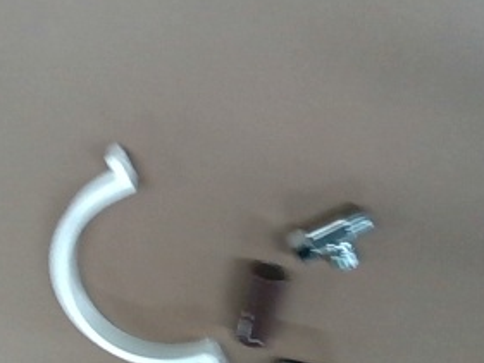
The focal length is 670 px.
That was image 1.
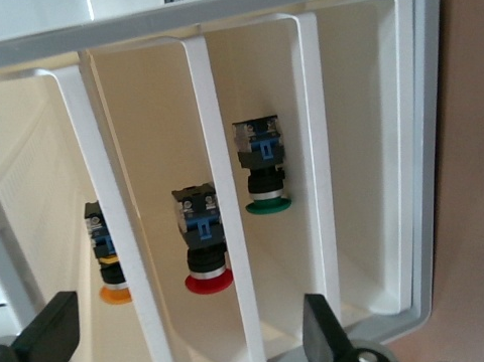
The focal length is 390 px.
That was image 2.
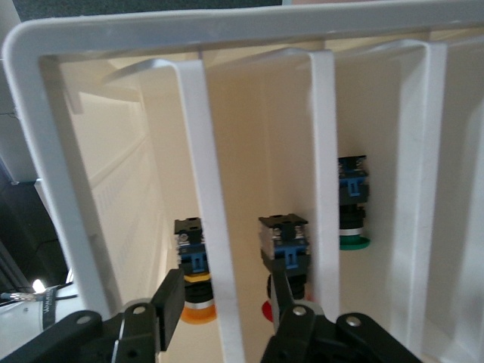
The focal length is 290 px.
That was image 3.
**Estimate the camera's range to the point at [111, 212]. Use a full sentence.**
The point at [111, 212] appears at a camera distance of 19.2 cm.

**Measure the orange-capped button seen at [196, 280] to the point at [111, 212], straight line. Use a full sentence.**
distance from the orange-capped button seen at [196, 280] to the point at [111, 212] is roughly 7.8 cm

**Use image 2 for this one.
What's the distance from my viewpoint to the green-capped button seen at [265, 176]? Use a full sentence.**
Seen from the camera, the green-capped button seen at [265, 176] lies at a depth of 32.1 cm.

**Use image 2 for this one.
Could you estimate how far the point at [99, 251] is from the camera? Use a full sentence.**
Seen from the camera, the point at [99, 251] lies at a depth of 28.9 cm.

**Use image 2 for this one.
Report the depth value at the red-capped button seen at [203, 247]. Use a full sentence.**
From the look of it, the red-capped button seen at [203, 247] is 28.5 cm from the camera.

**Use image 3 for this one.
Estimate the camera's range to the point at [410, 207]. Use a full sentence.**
Along the camera's viewing axis, the point at [410, 207] is 19.1 cm out.

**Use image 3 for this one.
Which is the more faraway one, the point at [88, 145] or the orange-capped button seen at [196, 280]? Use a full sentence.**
Checking the point at [88, 145] against the orange-capped button seen at [196, 280], the farther from the camera turns out to be the orange-capped button seen at [196, 280].

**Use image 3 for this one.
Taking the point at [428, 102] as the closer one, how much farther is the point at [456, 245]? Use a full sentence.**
Relative to the point at [428, 102], the point at [456, 245] is further back by 7.5 cm.

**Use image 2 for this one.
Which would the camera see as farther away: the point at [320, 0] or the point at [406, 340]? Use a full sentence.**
Comparing the point at [320, 0] with the point at [406, 340], the object at greater depth is the point at [406, 340].

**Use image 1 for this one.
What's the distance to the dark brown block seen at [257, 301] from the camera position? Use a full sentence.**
The dark brown block seen at [257, 301] lies at roughly 50.1 cm from the camera.

